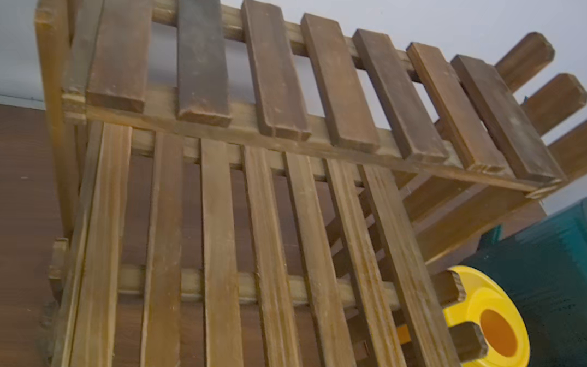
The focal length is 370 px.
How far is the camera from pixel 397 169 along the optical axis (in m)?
0.214

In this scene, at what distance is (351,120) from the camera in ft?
0.640

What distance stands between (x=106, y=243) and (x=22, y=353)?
0.611 ft

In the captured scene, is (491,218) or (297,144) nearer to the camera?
(297,144)

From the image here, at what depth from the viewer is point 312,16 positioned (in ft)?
0.771

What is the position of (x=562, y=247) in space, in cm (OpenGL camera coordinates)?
(28.0, -6.2, -47.7)

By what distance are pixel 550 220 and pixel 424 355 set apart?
329mm

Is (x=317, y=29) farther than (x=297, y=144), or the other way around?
(x=317, y=29)

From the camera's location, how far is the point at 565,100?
26.4cm

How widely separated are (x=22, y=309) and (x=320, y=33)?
34.6cm

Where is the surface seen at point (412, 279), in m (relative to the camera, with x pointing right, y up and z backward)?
(0.082, -0.065, -0.299)

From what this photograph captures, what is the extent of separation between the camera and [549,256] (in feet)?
1.595

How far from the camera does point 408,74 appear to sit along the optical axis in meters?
0.256

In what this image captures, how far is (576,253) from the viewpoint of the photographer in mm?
461

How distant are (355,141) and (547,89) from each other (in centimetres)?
15.3

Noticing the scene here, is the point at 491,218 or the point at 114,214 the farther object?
the point at 491,218

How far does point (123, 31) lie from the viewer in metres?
0.150

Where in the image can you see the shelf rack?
(218, 269)
